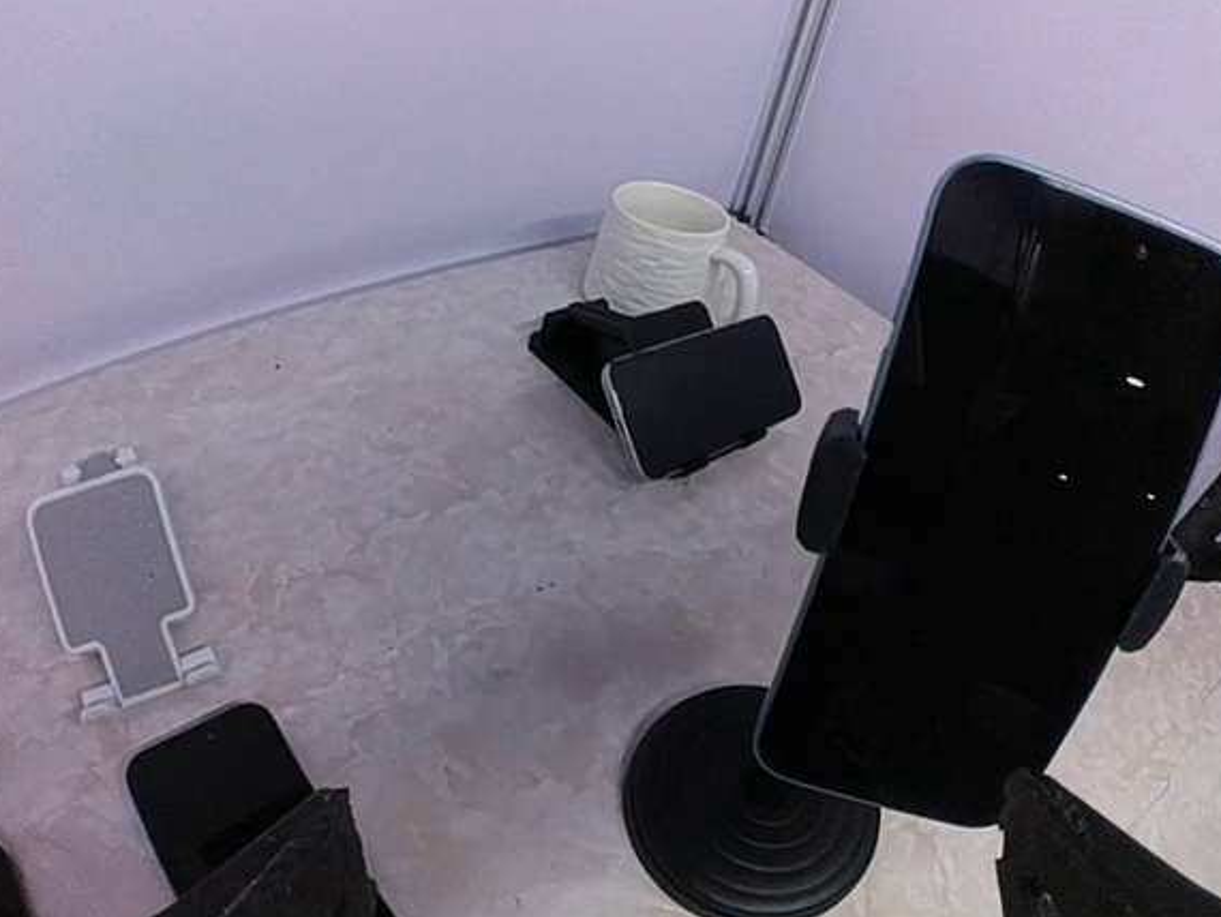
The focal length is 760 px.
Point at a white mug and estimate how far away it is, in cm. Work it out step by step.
Location: (669, 258)
Edge pixels: (596, 245), (744, 255)
Span in pixels = sqrt((744 - 596)^2 + (255 - 245)^2) = 148 px
Real span ≈ 10.6 cm
Distance from the camera = focal length * real span / span in pixels = 760 * 10.6 / 148 = 54.4 cm
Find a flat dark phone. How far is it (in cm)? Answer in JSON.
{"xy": [208, 791], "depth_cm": 23.6}
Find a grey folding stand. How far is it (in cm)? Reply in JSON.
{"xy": [121, 577], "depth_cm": 25.8}
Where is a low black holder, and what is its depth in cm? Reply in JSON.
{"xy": [592, 333], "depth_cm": 49.9}
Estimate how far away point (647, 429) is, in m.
0.42
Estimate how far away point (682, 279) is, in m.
0.52
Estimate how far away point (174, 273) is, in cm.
42.7
